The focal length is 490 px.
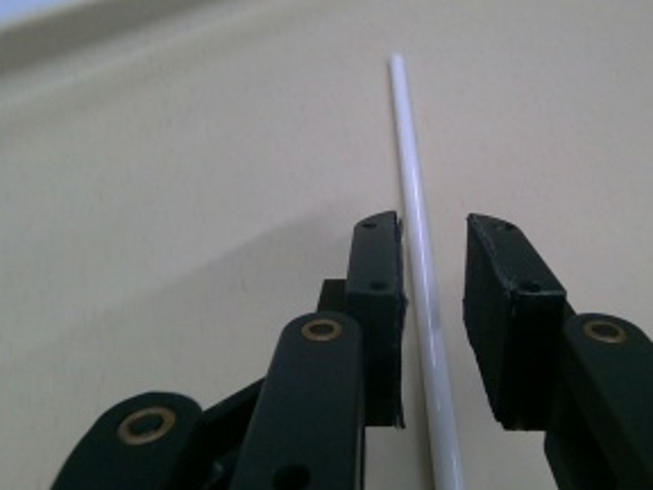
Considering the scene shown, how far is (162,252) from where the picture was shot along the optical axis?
117 mm

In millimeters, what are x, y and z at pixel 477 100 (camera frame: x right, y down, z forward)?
(46, -44, 145)

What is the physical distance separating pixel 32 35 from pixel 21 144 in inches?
0.99

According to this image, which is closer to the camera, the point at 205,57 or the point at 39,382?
the point at 39,382

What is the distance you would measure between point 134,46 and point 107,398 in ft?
0.282

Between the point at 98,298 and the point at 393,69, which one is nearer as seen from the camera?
the point at 98,298

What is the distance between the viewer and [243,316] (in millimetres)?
115

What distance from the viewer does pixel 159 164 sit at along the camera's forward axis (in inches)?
4.87

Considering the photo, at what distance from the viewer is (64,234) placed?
0.376 feet

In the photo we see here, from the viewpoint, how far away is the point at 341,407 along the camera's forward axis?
5.3 cm

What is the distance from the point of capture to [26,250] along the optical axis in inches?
4.43

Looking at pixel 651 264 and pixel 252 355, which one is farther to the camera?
pixel 651 264

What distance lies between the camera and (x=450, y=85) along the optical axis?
0.146 metres

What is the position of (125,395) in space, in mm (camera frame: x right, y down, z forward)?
(-41, 31, 106)

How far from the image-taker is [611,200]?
0.140 m

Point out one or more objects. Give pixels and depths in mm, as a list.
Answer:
- thin stick (418, 257): 115 mm

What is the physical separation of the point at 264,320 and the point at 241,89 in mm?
62

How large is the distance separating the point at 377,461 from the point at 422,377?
20 millimetres
